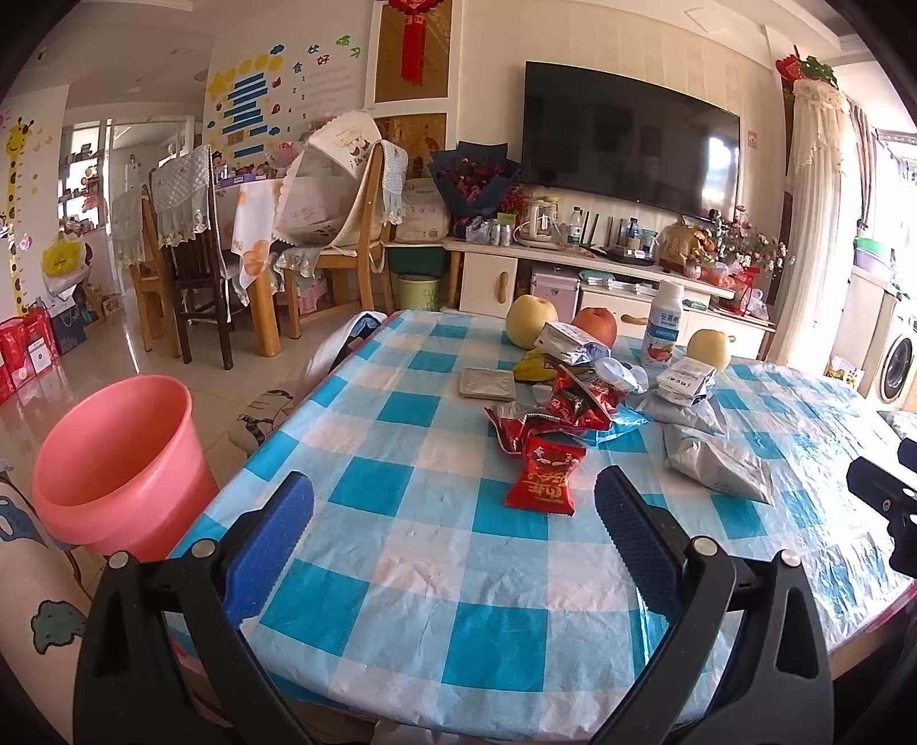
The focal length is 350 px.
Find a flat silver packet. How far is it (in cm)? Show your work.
Pixel: (487, 383)
Edges: (459, 382), (515, 387)
Size in pixels = sqrt((515 - 459)^2 + (387 - 382)^2) = 56 px
Actual size ≈ 6.5 cm
Depth = focal length * actual size / size in pixels = 350 * 6.5 / 56 = 40.6 cm
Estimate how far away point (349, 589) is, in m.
0.183
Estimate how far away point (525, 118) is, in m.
1.369
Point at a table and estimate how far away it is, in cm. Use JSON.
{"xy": [368, 630], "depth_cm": 15.9}
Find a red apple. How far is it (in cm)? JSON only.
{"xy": [597, 324], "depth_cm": 48.5}
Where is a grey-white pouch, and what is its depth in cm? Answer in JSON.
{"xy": [713, 465], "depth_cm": 25.6}
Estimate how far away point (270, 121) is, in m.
1.632
